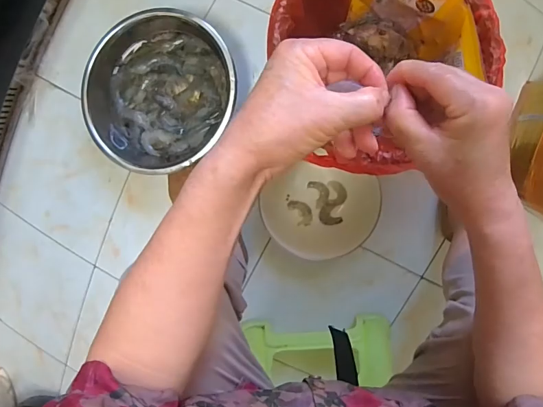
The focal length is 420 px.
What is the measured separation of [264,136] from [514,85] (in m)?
0.686

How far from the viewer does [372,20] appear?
0.611 metres

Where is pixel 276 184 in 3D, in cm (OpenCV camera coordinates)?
(0.9, -3.6, 77.9)

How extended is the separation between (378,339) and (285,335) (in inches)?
7.12

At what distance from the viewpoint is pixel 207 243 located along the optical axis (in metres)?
0.280

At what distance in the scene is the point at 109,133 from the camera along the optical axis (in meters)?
0.730

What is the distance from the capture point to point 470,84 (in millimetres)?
231

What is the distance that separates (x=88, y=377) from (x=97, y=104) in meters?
0.577

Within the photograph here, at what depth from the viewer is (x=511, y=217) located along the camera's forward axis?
0.249 meters

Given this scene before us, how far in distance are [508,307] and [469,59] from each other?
0.282 m

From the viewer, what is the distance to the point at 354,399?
343 millimetres

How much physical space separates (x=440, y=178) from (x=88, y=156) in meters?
0.729

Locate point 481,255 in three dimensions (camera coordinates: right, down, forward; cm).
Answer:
(14.7, 3.7, 26.9)

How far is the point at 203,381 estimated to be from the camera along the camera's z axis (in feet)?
1.200

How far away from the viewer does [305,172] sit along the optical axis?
775mm

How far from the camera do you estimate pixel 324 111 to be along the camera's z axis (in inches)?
9.90

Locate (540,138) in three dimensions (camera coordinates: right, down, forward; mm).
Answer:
(437, -108, 585)
